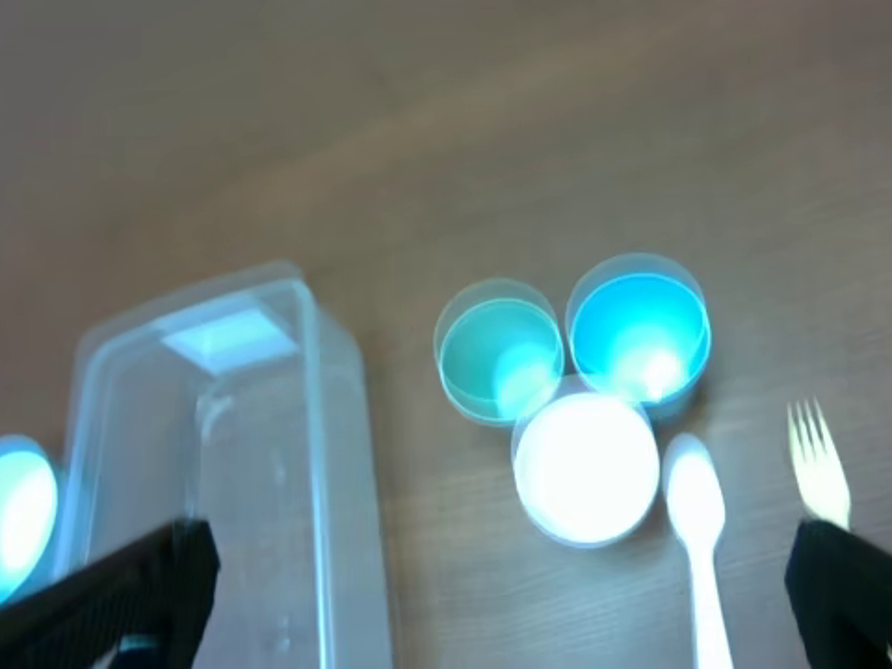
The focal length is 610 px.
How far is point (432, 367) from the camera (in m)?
0.462
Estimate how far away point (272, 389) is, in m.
0.498
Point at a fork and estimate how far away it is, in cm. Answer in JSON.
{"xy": [818, 467], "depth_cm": 35.2}
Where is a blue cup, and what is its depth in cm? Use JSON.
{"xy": [640, 333], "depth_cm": 37.5}
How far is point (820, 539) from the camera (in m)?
0.085
